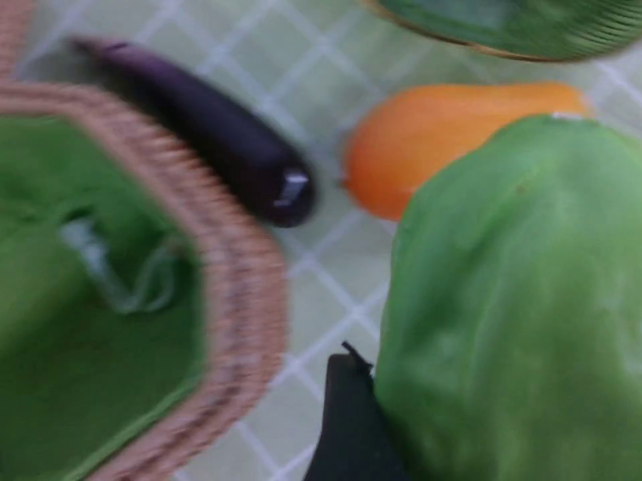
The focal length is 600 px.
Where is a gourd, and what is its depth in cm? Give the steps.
Location: (434, 122)
Edge pixels: (345, 185), (531, 83)
Span in the image = √((531 − 345)² + (185 − 83)²) = 212 px
Actual span ≈ 10.6 cm
Distance = focal length × actual span / span in the image = 600 × 10.6 / 212 = 30.0 cm
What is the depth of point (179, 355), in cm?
33.8
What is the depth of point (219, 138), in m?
0.310
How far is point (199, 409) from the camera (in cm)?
22.0
